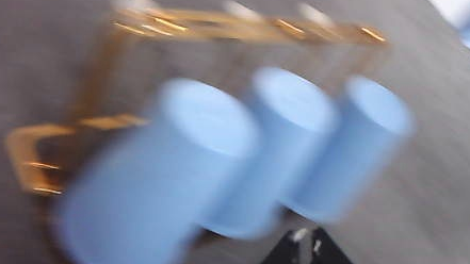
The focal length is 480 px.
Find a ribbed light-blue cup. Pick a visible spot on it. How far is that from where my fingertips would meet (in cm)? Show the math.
Where the fingertips would meet: pixel (309, 245), depth: about 12.3 cm
Ribbed light-blue cup: pixel (130, 213), depth: about 27.2 cm
Forward = object depth - fingertip depth = 27.2 - 12.3 = 14.9 cm
Right of the fingertips: about -9.9 cm
Down from the fingertips: about 1.7 cm
Distance = sqrt(forward^2 + right^2 + down^2) = sqrt(14.9^2 + (-9.9)^2 + 1.7^2) = 18.0 cm
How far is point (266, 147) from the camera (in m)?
0.32
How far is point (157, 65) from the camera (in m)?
0.49
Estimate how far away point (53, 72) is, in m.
0.42
